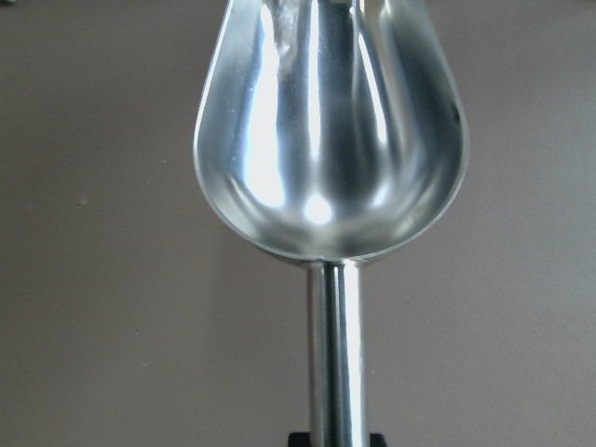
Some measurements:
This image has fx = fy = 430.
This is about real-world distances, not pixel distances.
The estimated distance from the spot at <495, 38> to the spot at <175, 405> is 13.0 in.
Along the camera's viewing axis, the spot at <148, 180> is 11.4 in out.
From the lens, the spot at <495, 38> is about 11.8 in away.
The spot at <527, 82> lies at roughly 11.7 in from the camera.
The estimated depth of the spot at <471, 395> from the camera is 11.1 in.
The estimated distance from the spot at <554, 24> to the spot at <527, 82> is 1.8 in.
Looking through the camera, the spot at <554, 24> is about 11.8 in away.
